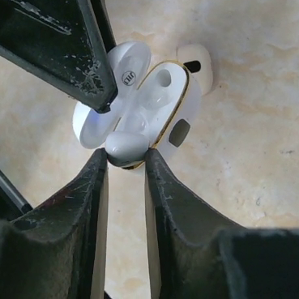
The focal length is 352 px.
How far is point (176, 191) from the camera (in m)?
0.096
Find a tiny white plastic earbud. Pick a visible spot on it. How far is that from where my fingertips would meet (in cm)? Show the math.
Where the fingertips would meet: at (128, 155), depth ≈ 14.9 cm
Tiny white plastic earbud: at (127, 146), depth ≈ 14.6 cm
Forward = object depth - fingertip depth = 14.6 - 14.9 = -0.3 cm
Right of the fingertips ≈ -0.1 cm
Down from the fingertips ≈ -0.4 cm
Straight-line distance = sqrt(forward^2 + right^2 + down^2) = sqrt((-0.3)^2 + (-0.1)^2 + (-0.4)^2) = 0.5 cm
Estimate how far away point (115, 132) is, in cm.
15.2
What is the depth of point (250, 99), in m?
0.332
